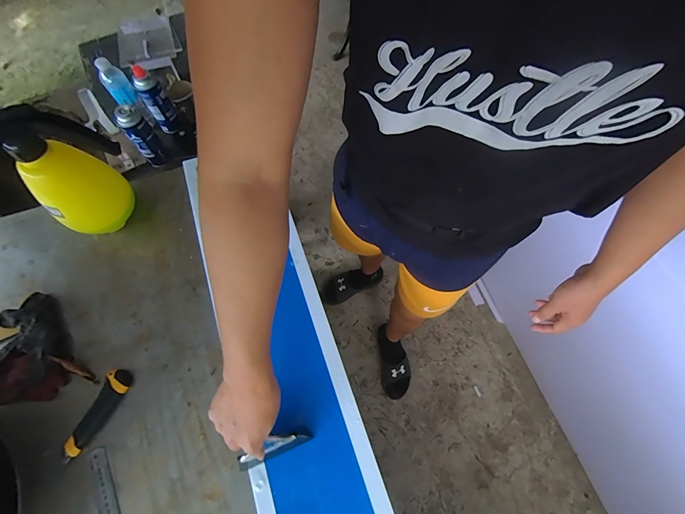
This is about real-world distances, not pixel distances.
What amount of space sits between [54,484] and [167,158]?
0.779m

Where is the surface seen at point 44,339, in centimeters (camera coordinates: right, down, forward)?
(-53.2, 14.8, 57.1)

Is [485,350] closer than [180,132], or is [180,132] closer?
[180,132]

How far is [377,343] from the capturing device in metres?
1.320

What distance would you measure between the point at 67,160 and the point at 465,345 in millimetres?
1345

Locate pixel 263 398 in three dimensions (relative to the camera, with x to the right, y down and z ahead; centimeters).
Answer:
(-9.4, 16.7, 37.9)

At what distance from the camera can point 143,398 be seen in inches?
22.14

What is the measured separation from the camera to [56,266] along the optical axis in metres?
0.645

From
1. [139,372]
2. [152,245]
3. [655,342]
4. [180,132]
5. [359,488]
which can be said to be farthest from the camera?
[655,342]

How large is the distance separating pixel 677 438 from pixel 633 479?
186mm

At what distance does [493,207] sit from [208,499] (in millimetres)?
602

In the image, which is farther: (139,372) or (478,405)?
(478,405)

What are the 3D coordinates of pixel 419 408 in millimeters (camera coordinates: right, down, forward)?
(294, 578, 1222)

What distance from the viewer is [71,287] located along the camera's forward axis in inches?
24.50

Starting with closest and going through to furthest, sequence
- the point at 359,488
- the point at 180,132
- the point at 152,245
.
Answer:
the point at 359,488 → the point at 152,245 → the point at 180,132

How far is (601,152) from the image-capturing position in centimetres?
25.5

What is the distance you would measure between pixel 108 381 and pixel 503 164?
2.243 ft

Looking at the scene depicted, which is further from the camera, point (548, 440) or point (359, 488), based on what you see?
point (548, 440)

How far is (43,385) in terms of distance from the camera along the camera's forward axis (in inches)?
22.11

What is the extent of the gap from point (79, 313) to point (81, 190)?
23.3 cm

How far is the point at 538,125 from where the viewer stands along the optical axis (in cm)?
23.9

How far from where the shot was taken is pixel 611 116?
0.717 feet

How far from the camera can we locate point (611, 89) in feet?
0.660
